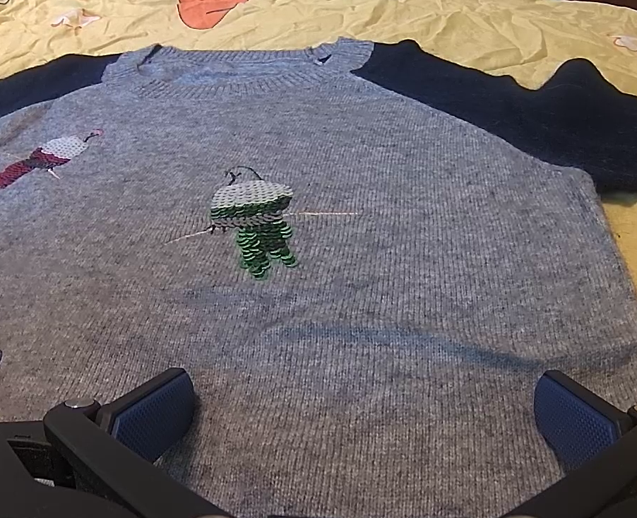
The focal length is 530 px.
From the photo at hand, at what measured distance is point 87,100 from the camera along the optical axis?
1.062ft

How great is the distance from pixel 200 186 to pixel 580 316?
16.2cm

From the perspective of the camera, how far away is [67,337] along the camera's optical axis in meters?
0.160

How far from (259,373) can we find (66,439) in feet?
0.250

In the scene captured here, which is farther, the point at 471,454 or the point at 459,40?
the point at 459,40

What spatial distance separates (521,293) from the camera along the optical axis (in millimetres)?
165

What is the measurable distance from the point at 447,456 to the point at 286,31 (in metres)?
0.391

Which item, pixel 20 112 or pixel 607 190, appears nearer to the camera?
pixel 607 190

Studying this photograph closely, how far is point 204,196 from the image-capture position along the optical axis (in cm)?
22.0

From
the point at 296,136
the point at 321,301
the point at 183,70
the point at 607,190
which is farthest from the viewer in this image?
the point at 183,70

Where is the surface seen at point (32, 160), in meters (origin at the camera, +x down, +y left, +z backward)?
(-0.055, 0.164, -0.264)

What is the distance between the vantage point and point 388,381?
14.3 cm

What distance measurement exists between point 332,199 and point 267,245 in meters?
0.038

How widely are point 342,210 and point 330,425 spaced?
98 mm

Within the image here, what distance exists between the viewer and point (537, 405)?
0.412ft

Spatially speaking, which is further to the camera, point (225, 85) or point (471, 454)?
point (225, 85)

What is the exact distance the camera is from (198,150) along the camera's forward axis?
0.256 meters

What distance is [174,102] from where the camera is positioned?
1.015ft

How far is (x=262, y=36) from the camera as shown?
41.4 centimetres

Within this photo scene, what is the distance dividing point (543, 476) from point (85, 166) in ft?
0.821

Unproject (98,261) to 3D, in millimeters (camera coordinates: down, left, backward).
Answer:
(1, 85, -190)

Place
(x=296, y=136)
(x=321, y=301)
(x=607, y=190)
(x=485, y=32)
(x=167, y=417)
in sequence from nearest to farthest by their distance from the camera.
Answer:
1. (x=167, y=417)
2. (x=321, y=301)
3. (x=607, y=190)
4. (x=296, y=136)
5. (x=485, y=32)

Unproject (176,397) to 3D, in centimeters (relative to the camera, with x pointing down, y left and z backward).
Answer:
(3.4, 3.6, -12.6)
